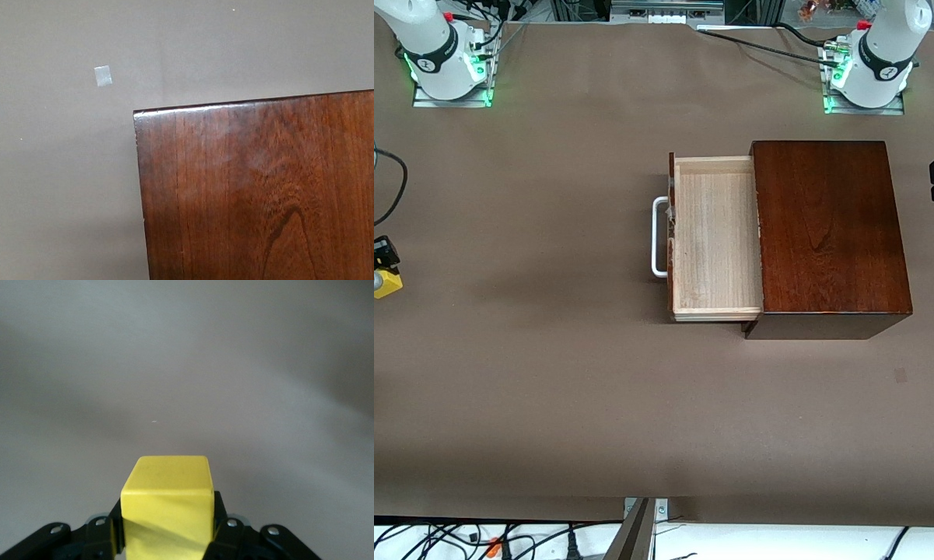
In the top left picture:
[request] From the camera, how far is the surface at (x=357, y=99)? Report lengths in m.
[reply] I'd say 0.374m.
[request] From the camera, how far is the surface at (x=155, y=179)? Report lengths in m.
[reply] I'd say 0.360m.
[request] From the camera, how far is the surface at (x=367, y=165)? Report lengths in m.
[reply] I'd say 0.375m.
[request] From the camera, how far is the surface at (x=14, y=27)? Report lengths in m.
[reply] I'd say 0.552m.
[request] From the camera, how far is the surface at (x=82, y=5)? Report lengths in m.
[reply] I'd say 0.559m.
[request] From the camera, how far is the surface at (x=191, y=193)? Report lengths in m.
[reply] I'd say 0.362m.
